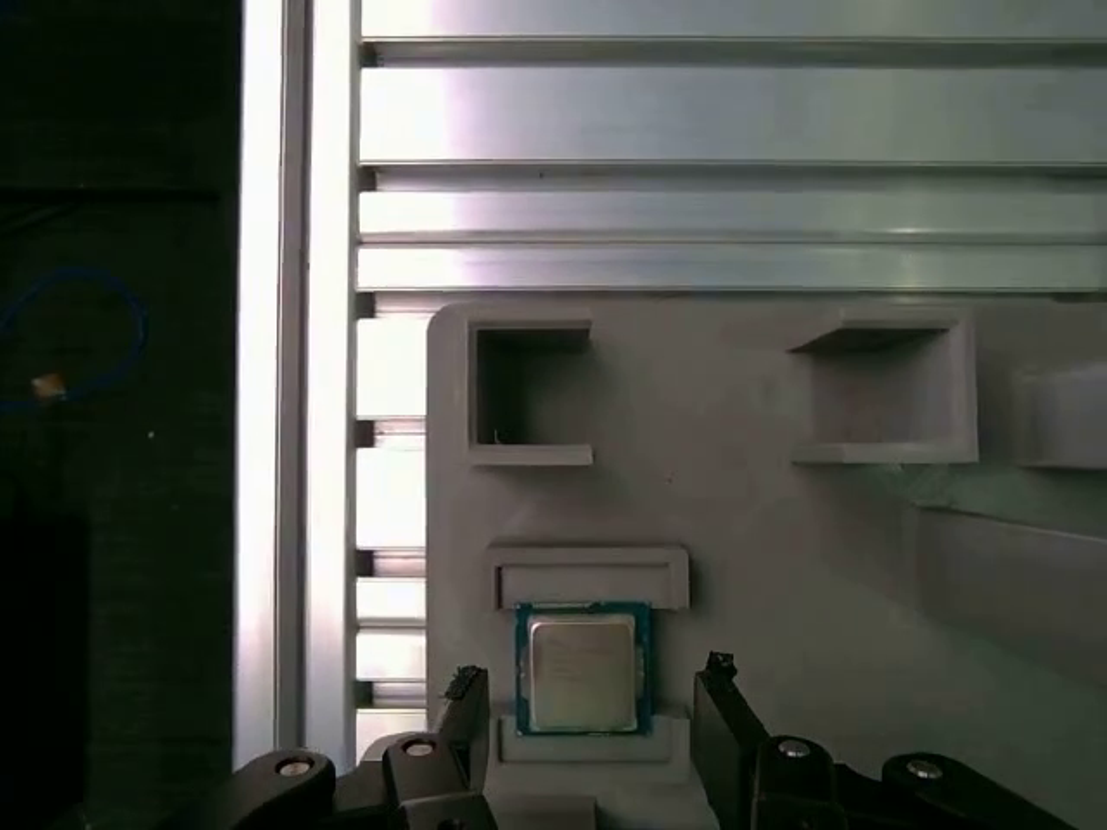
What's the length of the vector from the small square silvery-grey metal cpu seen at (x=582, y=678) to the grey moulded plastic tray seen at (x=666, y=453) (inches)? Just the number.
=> 2.7
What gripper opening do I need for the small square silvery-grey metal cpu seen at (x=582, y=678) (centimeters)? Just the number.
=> 3.6
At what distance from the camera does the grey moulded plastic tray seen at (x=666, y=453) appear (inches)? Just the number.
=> 8.1
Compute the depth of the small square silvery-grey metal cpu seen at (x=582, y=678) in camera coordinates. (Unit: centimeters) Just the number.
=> 18.9
